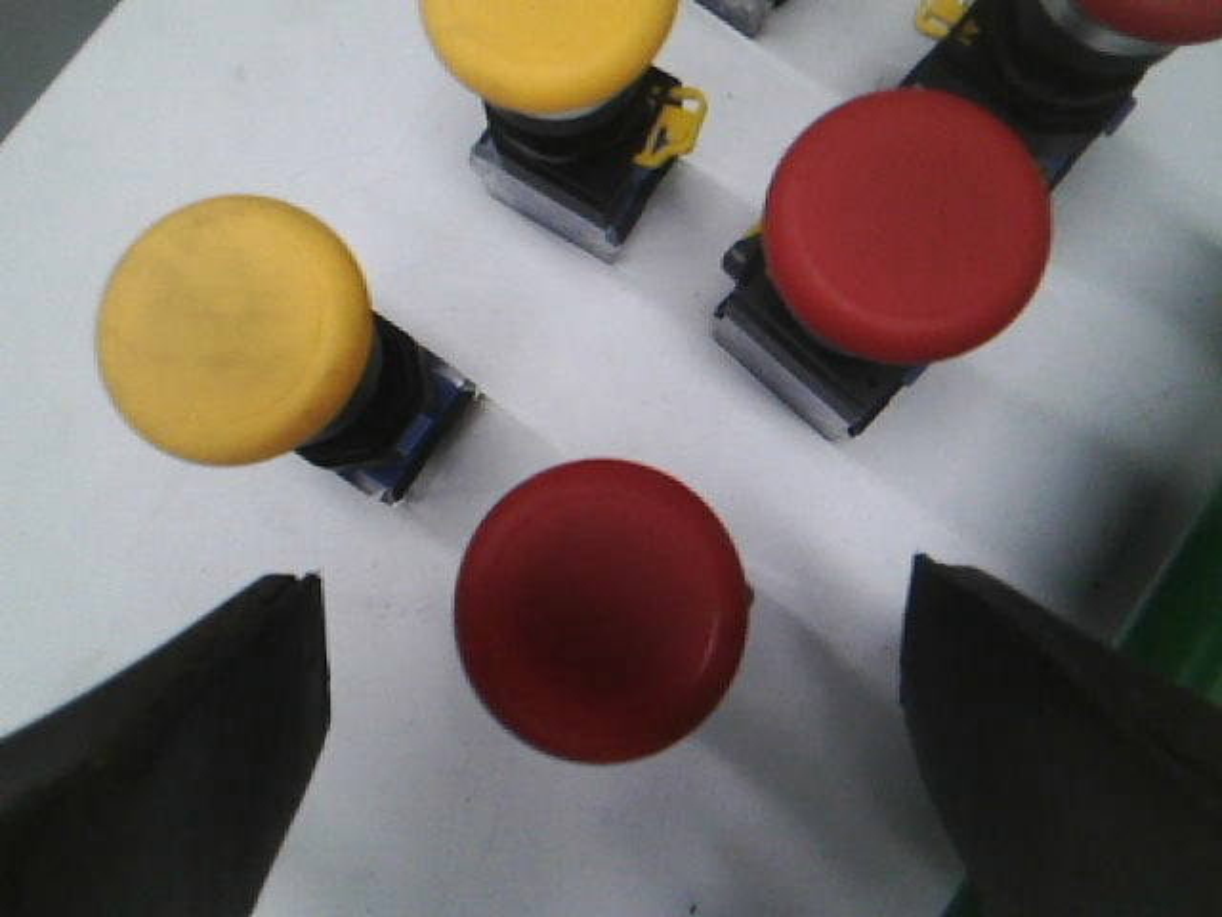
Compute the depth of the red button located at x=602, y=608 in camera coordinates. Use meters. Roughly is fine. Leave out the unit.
0.12
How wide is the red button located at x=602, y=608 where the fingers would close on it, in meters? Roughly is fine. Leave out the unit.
0.04
